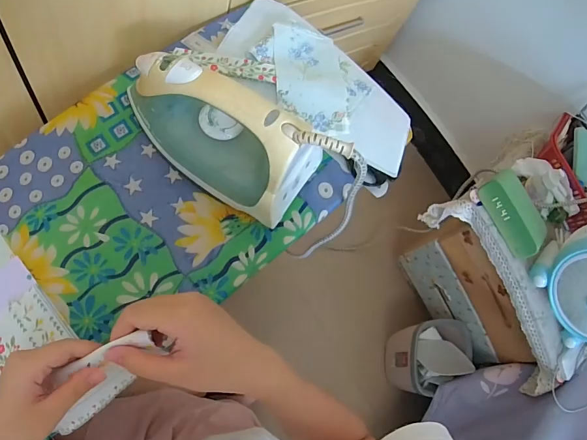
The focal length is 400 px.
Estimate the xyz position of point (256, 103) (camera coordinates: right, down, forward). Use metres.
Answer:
(-0.030, -0.105, 0.351)

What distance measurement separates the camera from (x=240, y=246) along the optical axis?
0.42 m

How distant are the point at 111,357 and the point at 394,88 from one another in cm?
111.7

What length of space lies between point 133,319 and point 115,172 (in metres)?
0.22

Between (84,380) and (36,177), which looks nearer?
(84,380)

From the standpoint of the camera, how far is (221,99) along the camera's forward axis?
0.35 m

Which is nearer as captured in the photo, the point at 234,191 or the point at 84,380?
the point at 84,380

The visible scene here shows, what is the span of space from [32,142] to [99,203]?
0.12 meters

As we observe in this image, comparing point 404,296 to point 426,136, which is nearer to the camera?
point 404,296

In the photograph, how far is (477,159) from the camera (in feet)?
3.26

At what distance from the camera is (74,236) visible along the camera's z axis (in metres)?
0.38

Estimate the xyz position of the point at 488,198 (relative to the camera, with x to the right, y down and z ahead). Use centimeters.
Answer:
(34.9, -4.6, 65.5)

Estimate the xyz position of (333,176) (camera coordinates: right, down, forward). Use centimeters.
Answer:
(4.8, -5.2, 47.7)

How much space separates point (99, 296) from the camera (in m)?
0.36

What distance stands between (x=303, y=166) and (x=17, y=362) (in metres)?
0.32

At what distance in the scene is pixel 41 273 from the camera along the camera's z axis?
0.35 metres

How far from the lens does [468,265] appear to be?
2.607 ft

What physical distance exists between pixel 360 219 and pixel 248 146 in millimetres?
738

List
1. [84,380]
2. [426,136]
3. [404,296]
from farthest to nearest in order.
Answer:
[426,136] > [404,296] > [84,380]

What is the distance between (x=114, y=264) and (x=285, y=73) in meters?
0.31

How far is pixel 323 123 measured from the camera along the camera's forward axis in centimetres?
48.5

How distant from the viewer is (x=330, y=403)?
355mm

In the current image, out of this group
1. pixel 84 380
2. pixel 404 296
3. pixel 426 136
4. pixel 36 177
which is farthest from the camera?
pixel 426 136
